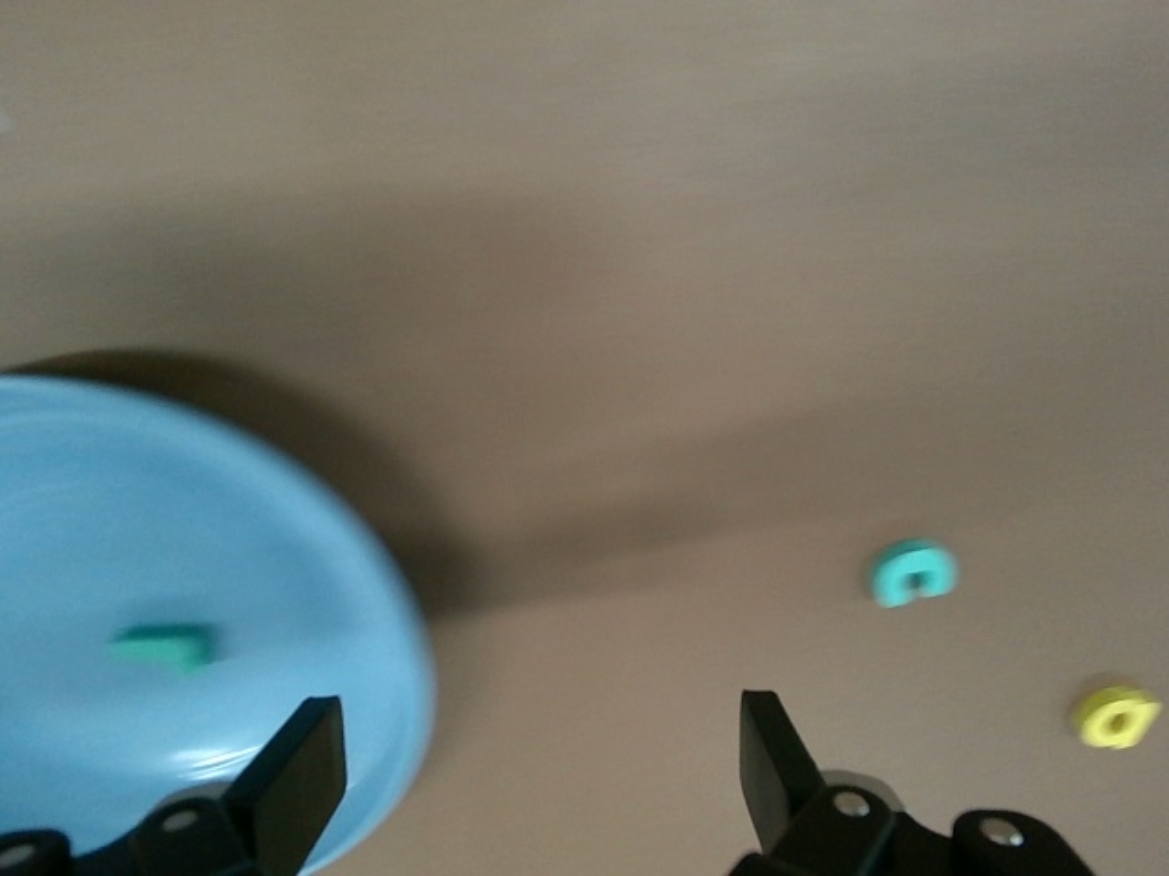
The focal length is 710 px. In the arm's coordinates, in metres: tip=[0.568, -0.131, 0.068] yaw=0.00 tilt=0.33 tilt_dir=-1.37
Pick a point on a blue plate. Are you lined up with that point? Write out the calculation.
Blue plate: at (128, 550)
Spot straight below the gripper: (541, 542)
Offset right in the image ≈ -0.127 m
Offset up in the image ≈ 0.010 m
Image right, in the arm's axes = (cos(yaw), sin(yaw)) = (cos(0.00), sin(0.00)) = (1.000, 0.000)
Image up, in the arm's axes = (-sin(yaw), cos(yaw)) = (0.000, 1.000)
Move = offset right * image right + offset up * image up = -0.127 * (1.000, 0.000) + 0.010 * (0.000, 1.000) = (-0.127, 0.010) m
New position = tip + move = (0.568, -0.131) + (-0.127, 0.010) = (0.441, -0.121) m
Length of the move = sqrt((-0.127)^2 + 0.010^2) = 0.127 m
Lined up (within 0.02 m)? 0.127 >= 0.02, so no
